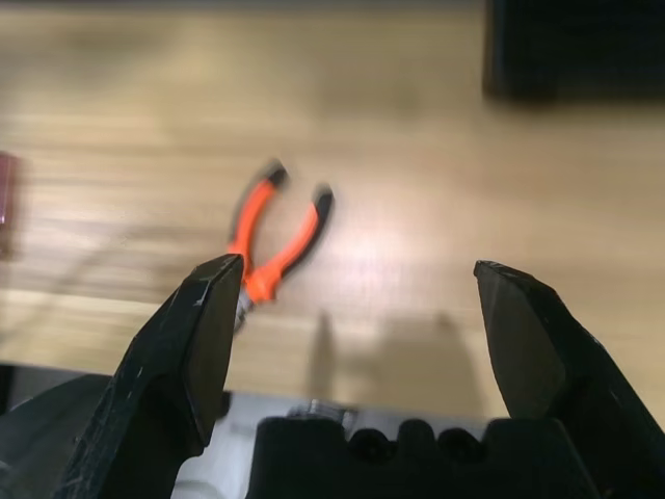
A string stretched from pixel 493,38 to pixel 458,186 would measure 96 mm.
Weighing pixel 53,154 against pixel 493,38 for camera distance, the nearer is pixel 493,38.
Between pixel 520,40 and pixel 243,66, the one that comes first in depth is pixel 520,40.
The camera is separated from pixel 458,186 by 286 mm.
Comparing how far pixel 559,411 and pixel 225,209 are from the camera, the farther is pixel 225,209.
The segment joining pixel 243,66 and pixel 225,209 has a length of 116 mm.
